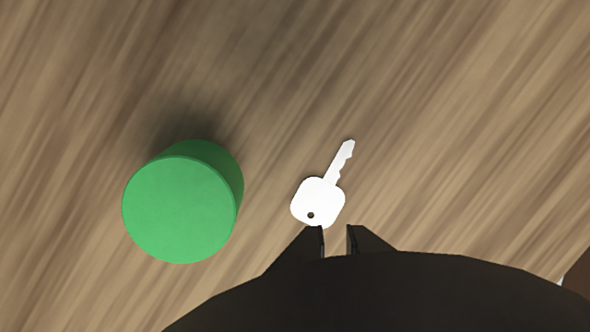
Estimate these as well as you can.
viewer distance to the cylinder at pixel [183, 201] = 6.7 inches
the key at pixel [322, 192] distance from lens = 8.3 inches
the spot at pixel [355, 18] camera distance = 7.6 inches
